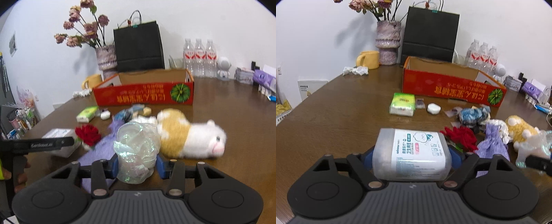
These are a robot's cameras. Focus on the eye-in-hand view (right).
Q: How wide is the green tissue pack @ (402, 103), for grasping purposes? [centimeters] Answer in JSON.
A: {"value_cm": 5.0}
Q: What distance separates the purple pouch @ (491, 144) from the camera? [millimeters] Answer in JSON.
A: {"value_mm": 179}
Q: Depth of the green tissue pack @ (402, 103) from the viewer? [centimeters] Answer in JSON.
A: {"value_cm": 26.3}
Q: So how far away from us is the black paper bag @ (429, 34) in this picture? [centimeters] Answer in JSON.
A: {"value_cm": 52.4}
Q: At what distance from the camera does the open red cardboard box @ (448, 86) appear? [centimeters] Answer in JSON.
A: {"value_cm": 33.0}
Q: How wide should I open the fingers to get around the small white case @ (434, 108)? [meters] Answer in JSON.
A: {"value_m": 0.029}
